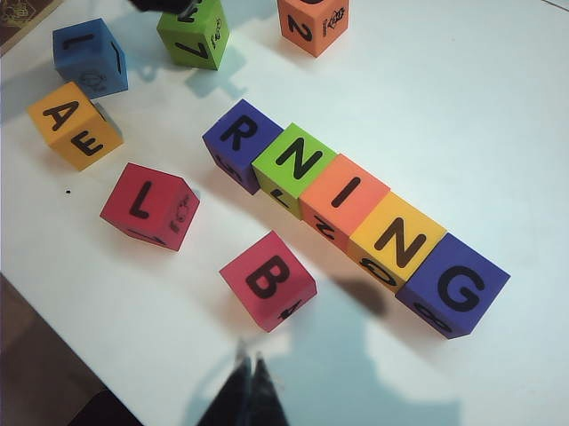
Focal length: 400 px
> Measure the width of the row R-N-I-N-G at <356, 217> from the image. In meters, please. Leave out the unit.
0.064
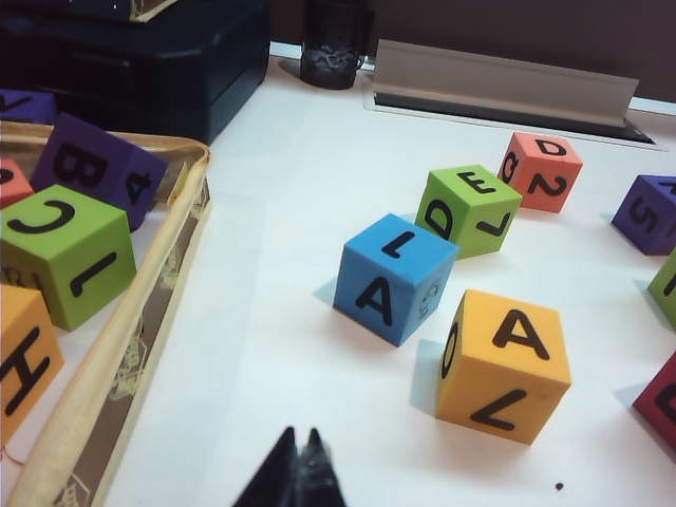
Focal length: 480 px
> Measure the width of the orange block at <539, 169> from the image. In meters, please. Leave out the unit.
0.067
